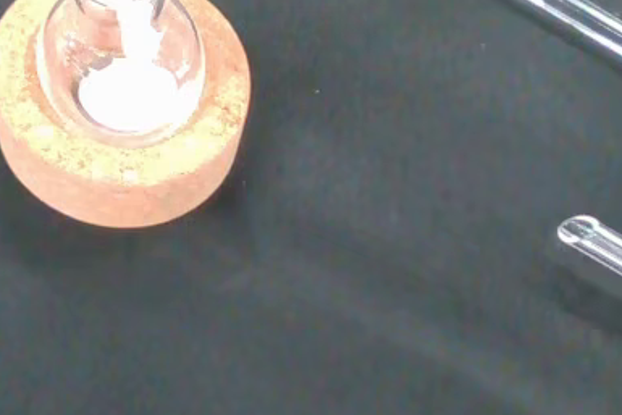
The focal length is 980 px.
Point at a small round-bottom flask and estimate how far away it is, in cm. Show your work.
Location: (120, 54)
Edges: (41, 31), (196, 31)
Size in the image = 196 - 41 = 155 px
Actual size ≈ 4.5 cm
Depth = focal length * actual size / size in the image = 980 * 4.5 / 155 = 28.5 cm
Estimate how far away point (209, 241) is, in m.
0.317
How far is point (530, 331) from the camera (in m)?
0.328
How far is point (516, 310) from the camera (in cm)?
33.0
